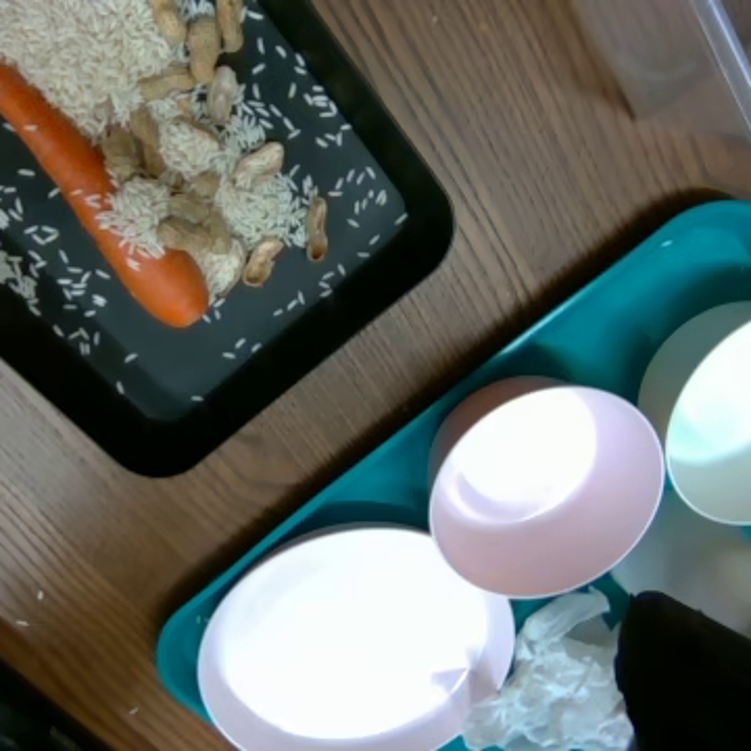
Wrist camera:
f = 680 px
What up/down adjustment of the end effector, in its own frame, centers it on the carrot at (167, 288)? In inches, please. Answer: 0.9 in down.
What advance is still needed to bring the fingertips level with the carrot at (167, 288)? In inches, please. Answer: 8.2 in.
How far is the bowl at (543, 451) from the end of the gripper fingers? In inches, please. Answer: 12.1 in.
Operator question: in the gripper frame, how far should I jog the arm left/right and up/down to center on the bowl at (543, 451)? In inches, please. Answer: 5.3 in right, 5.0 in down.
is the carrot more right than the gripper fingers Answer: No.
